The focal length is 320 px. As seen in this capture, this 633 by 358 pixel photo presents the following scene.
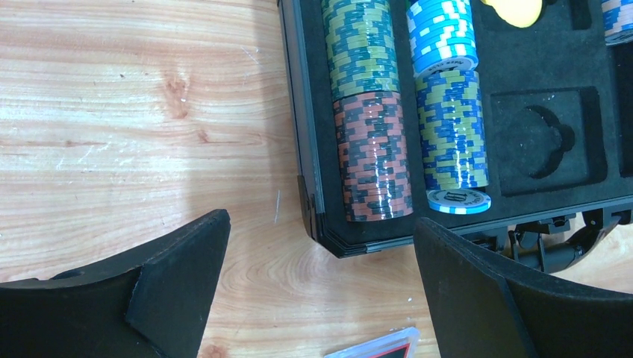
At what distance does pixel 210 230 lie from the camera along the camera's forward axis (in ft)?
0.41

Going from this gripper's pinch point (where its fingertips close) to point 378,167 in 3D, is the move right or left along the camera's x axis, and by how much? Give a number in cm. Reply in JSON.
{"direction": "right", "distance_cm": 3.0}

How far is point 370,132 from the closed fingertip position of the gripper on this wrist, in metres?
0.05

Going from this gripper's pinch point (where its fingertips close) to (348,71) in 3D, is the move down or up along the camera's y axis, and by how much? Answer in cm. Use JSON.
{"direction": "up", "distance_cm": 7.7}

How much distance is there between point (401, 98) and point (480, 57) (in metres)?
0.06

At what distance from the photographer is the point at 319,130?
17.7cm

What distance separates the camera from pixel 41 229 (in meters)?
0.19

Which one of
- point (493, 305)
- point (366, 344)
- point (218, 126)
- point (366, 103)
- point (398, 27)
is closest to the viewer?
point (493, 305)

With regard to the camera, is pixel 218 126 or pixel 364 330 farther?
pixel 364 330

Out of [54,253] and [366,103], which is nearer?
[366,103]

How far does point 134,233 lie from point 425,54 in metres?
0.20

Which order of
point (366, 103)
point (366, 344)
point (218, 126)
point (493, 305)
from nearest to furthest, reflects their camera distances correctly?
1. point (493, 305)
2. point (366, 103)
3. point (218, 126)
4. point (366, 344)

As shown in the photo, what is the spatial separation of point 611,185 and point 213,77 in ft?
0.94

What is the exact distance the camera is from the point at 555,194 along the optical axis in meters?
0.21

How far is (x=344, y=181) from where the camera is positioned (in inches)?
6.95

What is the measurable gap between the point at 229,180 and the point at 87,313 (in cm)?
15.5

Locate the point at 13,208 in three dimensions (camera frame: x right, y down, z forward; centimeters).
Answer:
(-17.8, 1.5, 18.3)

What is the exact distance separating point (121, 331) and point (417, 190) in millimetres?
158

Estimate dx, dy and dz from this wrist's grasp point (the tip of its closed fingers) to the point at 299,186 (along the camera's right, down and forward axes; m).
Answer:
(-0.014, -0.016, 0.058)

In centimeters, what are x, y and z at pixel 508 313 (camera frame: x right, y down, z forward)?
(4.2, 3.0, 7.2)

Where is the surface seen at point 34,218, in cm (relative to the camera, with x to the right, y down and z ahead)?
(-16.8, 2.1, 18.6)

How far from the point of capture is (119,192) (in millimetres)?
197

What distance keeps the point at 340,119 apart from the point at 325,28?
0.05 metres

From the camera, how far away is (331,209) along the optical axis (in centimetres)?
17.8

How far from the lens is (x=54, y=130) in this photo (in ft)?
0.62

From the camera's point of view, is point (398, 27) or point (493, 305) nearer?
point (493, 305)

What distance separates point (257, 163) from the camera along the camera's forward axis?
0.22 metres
